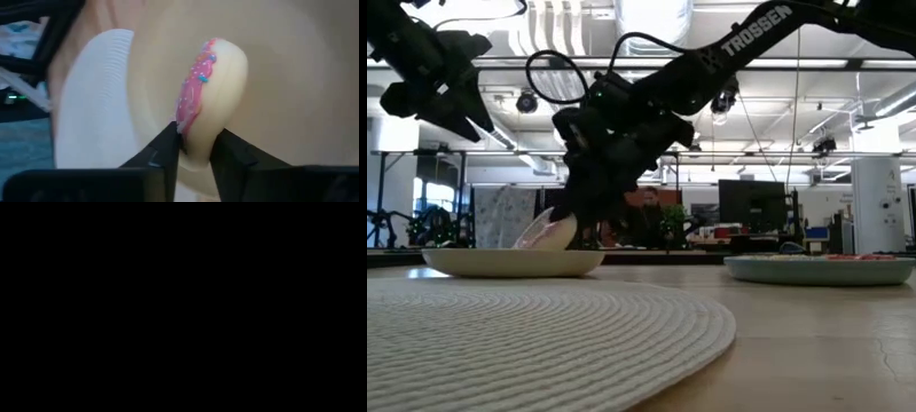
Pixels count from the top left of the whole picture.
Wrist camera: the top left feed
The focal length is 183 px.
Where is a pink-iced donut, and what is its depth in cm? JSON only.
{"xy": [210, 101], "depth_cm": 8.1}
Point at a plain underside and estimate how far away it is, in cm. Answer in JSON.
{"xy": [216, 132], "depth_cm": 8.5}
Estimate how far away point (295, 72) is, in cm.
12.0
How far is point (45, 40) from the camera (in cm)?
42.2
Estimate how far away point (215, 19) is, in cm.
15.8
